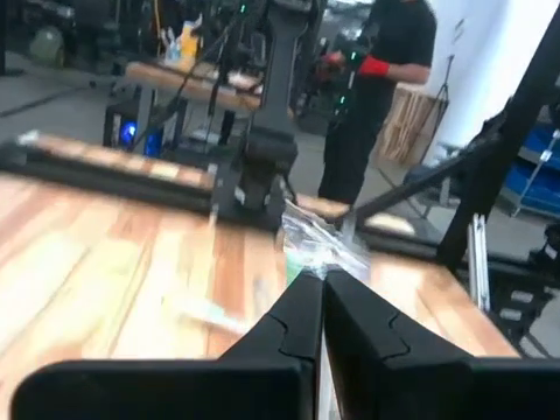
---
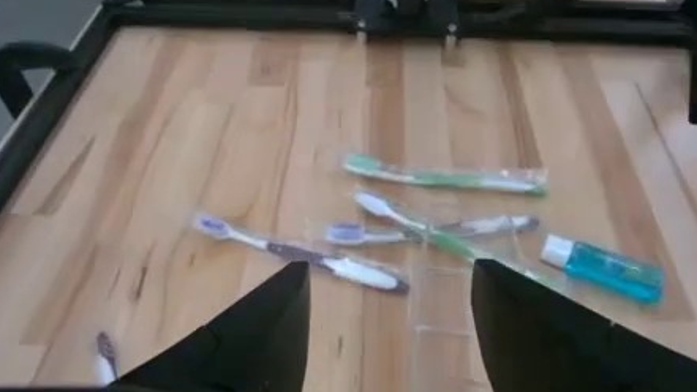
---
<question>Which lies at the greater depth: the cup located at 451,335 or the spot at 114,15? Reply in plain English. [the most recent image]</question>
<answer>The spot at 114,15, I'd say.</answer>
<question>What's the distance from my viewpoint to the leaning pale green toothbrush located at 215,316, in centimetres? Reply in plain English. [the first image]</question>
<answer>About 39 centimeters from the camera.</answer>
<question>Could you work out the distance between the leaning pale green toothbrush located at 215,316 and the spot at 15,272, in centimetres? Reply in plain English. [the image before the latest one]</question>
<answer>That's roughly 20 centimeters.</answer>
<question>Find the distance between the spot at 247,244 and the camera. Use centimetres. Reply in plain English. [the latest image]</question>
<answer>Depth: 43 centimeters.</answer>
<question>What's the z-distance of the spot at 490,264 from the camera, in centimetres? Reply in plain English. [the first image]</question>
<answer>The spot at 490,264 sits about 68 centimeters away.</answer>
